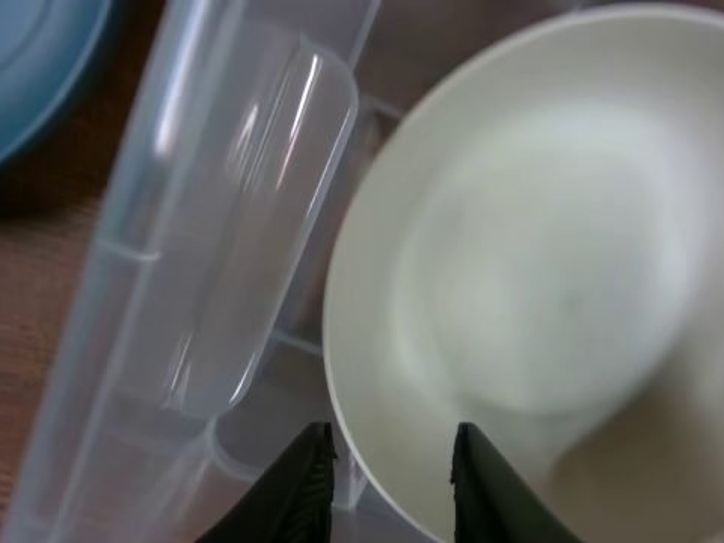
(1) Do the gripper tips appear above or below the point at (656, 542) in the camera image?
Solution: above
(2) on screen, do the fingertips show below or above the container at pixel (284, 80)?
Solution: below
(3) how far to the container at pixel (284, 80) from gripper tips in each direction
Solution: 4.4 cm left, 5.5 cm up, 13.6 cm forward
